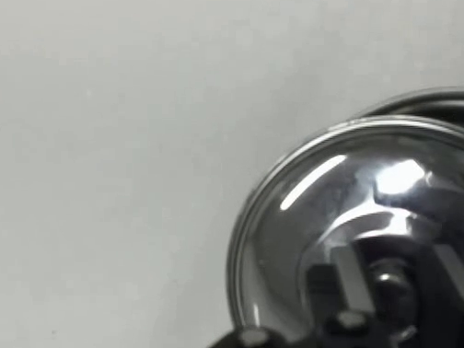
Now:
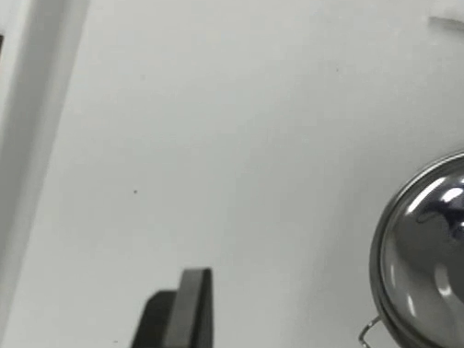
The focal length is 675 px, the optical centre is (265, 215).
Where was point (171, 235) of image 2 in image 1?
[30, 187]
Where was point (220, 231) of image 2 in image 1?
[90, 188]
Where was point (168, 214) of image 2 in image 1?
[29, 159]
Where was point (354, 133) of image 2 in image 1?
[271, 75]
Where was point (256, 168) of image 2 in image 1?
[144, 109]
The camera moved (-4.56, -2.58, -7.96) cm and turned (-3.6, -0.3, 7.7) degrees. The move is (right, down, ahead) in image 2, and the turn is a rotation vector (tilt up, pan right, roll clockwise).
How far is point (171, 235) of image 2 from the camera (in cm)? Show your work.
In image 1: (30, 187)
Lens distortion: small
With the camera's turn undone = (30, 187) rotated by (3.6, 0.3, -7.7) degrees = (29, 176)
Disparity in x = 29 − 171 = -142 px
Pixels from centre = 29 − 265 = -236 px
Depth = (focal length × move right − pixels from centre × move ahead) ÷ disparity = (675 × (-4.56) − (-236) × (-7.96)) ÷ (-142) = (-3078 − 1878.56) ÷ (-142) = -4956.56 ÷ (-142) = 34.9 cm
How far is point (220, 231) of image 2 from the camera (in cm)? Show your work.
In image 1: (90, 188)
Lens distortion: small
With the camera's turn undone = (90, 188) rotated by (3.6, 0.3, -7.7) degrees = (88, 169)
Disparity in x = 88 − 220 = -132 px
Pixels from centre = 88 − 265 = -177 px
Depth = (focal length × move right − pixels from centre × move ahead) ÷ disparity = (675 × (-4.56) − (-177) × (-7.96)) ÷ (-132) = (-3078 − 1408.92) ÷ (-132) = -4486.92 ÷ (-132) = 34.0 cm
